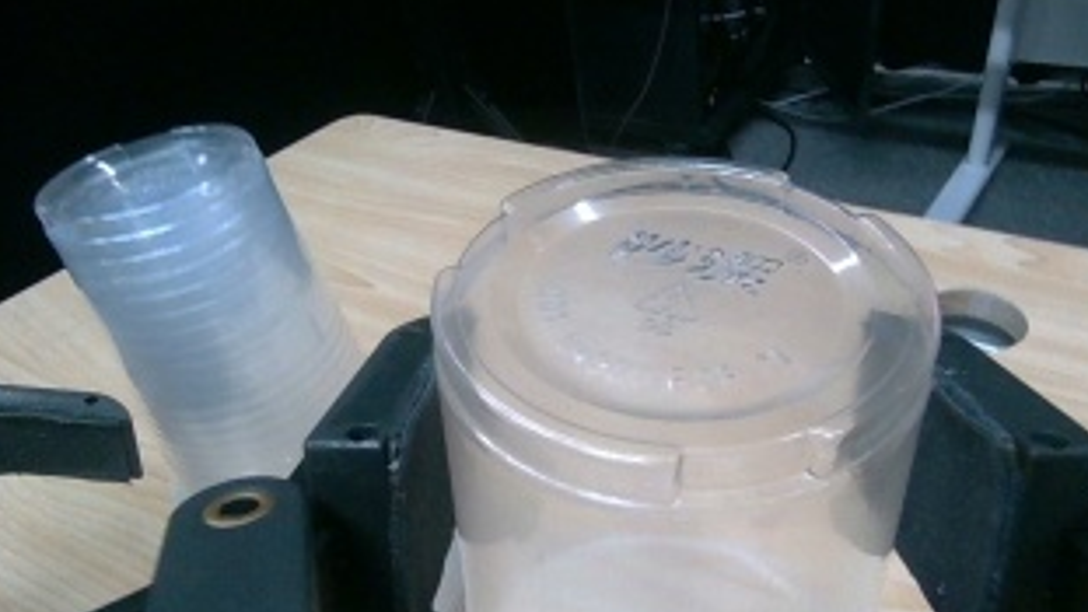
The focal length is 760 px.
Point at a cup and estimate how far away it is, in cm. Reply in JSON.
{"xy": [166, 222], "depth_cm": 16.9}
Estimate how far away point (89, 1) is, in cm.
98.2
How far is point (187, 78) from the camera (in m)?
1.121
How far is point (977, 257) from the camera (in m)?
0.416
